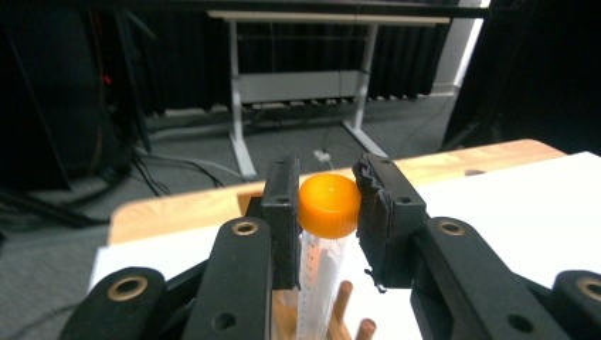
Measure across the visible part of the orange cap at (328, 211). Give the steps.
Actual span ≈ 1.9 cm
Edge pixels: (326, 237), (331, 174)
Span in the image = √((331 − 326)² + (237 − 174)²) = 63 px
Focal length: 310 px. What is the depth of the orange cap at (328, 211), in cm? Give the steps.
Depth = focal length × actual span ÷ span in the image = 310 × 1.9 ÷ 63 = 9.3 cm
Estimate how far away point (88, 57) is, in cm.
106.0
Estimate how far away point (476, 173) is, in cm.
52.3
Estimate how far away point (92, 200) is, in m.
1.267
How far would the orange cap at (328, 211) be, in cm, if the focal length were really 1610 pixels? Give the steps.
Depth = focal length × actual span ÷ span in the image = 1610 × 1.9 ÷ 63 = 48.6 cm
